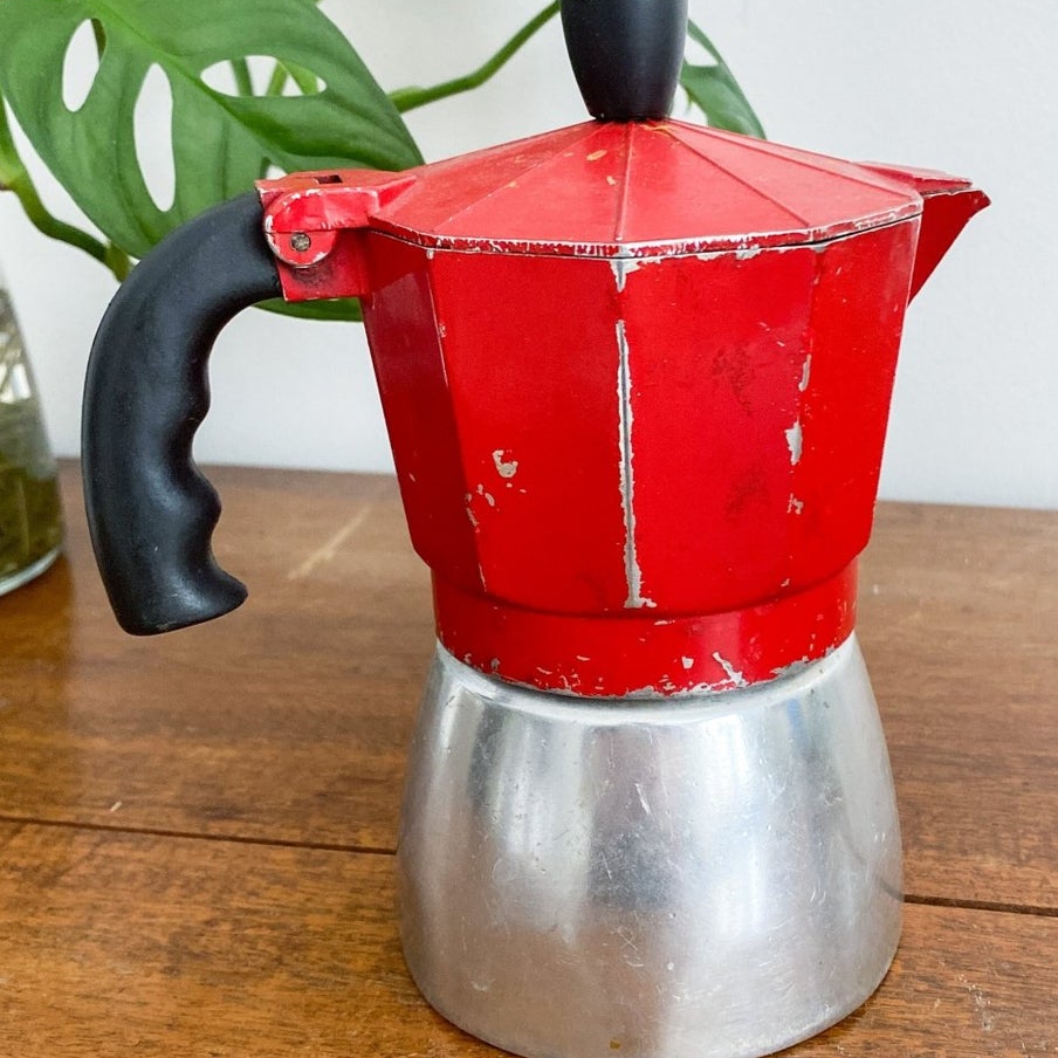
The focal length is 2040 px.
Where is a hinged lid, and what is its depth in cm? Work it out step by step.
Position in the image: (613, 163)
Opposite edges: (268, 190), (952, 184)
Size in pixels = √((952 - 268)² + (190 - 184)²) = 684 px
Physical size ≈ 11.9 cm
Depth = focal length × physical size / size in pixels = 2040 × 11.9 / 684 = 35.5 cm
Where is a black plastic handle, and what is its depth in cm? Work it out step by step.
Position in the image: (166, 418)
Opposite edges: (135, 634), (198, 215)
Size in pixels = √((198 - 135)² + (634 - 215)²) = 424 px
Physical size ≈ 7.7 cm
Depth = focal length × physical size / size in pixels = 2040 × 7.7 / 424 = 37.0 cm
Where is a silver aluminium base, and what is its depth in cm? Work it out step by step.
Position in the image: (651, 865)
Opposite edges: (399, 878), (899, 856)
Size in pixels = √((899 - 399)² + (878 - 856)²) = 500 px
Physical size ≈ 9.3 cm
Depth = focal length × physical size / size in pixels = 2040 × 9.3 / 500 = 37.9 cm
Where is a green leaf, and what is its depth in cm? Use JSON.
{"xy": [193, 60], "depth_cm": 44.7}
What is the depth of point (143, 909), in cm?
43.1
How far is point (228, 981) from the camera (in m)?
0.408
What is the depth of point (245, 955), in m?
0.416
